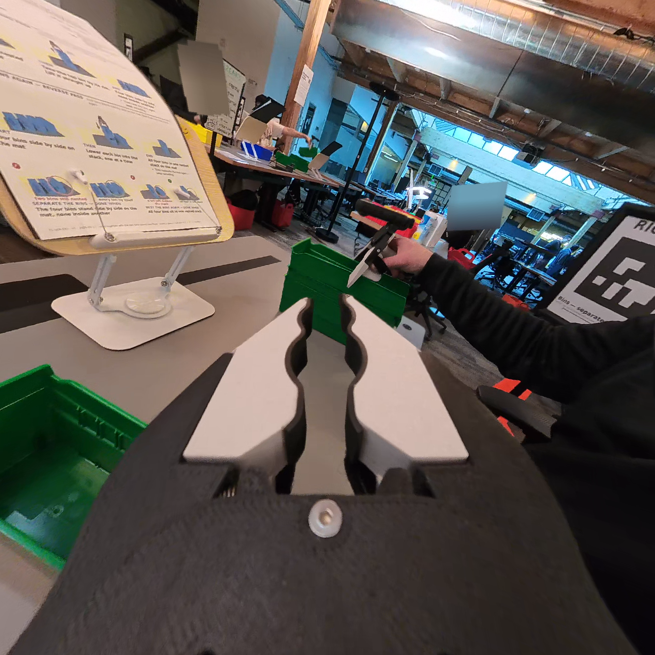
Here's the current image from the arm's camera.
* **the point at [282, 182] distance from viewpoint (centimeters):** 299
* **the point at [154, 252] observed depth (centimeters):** 72
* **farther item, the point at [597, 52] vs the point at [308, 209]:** point at [308, 209]
